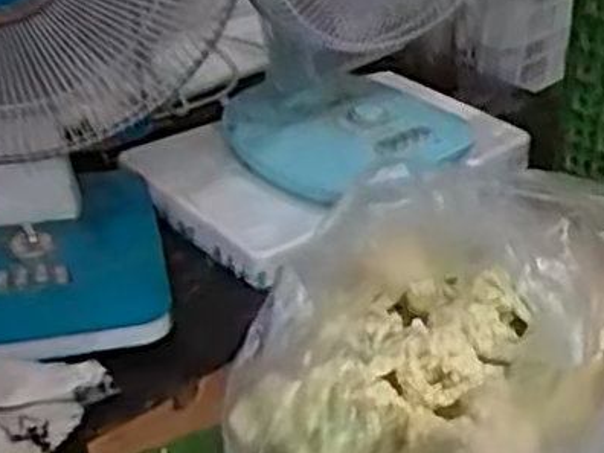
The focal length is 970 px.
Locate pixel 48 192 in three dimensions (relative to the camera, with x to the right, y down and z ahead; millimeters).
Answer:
(-277, -37, 1088)

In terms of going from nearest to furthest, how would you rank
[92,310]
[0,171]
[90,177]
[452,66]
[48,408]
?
1. [48,408]
2. [92,310]
3. [0,171]
4. [90,177]
5. [452,66]

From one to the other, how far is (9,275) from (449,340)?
18.23 inches

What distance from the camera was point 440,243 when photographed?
790 millimetres

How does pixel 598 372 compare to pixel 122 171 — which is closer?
pixel 598 372

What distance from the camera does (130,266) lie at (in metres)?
1.009

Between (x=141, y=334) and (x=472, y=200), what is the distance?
1.147 feet

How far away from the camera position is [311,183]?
114.1 centimetres

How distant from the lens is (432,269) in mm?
793

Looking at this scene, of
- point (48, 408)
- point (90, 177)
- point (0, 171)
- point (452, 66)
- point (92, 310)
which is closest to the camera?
point (48, 408)

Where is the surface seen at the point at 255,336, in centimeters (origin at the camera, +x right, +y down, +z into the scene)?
(-3.9, 9.2, 82.1)

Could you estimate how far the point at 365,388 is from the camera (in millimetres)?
754

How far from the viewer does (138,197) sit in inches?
45.35

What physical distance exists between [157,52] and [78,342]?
283mm

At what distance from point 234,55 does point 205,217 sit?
0.568 meters

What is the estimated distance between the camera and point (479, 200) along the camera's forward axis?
2.625ft

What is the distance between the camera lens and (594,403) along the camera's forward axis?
752mm

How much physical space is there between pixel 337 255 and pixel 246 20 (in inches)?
38.39

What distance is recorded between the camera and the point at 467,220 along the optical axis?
2.605 ft

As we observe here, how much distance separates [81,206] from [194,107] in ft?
1.350

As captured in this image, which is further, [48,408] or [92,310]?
[92,310]

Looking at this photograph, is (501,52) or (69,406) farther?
(501,52)

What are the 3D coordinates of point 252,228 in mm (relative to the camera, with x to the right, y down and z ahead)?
(-55, 2, 1096)
